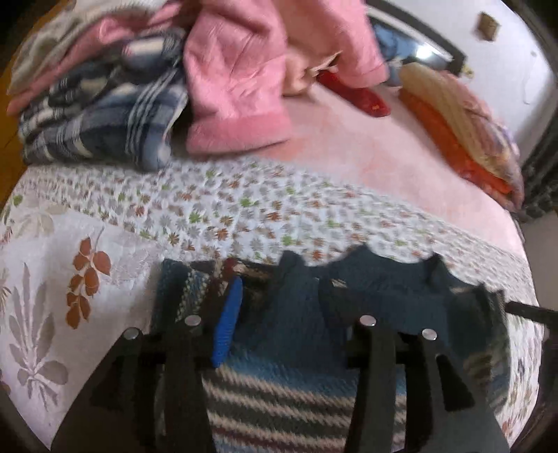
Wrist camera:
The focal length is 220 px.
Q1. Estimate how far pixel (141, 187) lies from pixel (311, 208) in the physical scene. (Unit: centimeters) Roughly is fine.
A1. They're about 21cm apart.

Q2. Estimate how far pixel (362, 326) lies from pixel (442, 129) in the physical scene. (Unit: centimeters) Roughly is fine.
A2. They're about 76cm apart.

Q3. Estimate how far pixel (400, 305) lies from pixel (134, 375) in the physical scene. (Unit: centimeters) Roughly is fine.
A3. They're about 21cm apart.

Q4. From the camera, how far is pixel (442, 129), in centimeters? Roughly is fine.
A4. 50cm or so.

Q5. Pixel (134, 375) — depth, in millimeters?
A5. That's 44mm.

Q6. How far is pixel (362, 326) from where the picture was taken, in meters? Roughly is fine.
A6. 0.07m, roughly.

